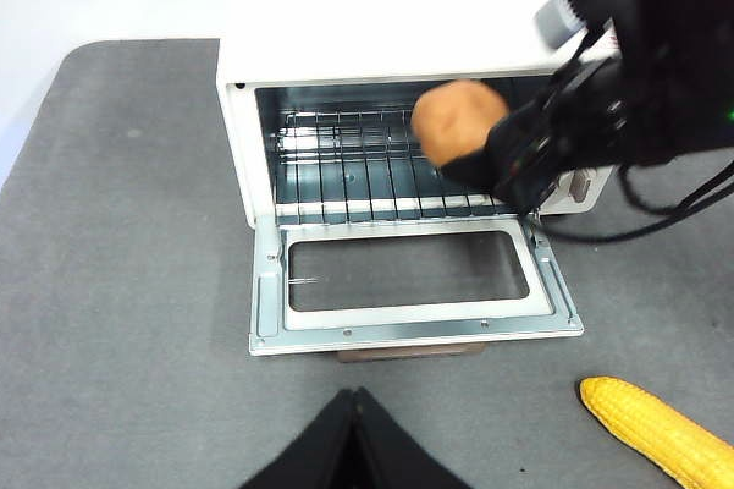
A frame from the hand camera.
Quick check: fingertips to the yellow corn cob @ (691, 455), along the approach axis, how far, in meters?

Approx. 0.250 m

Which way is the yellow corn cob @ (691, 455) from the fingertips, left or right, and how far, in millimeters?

Right 258 mm

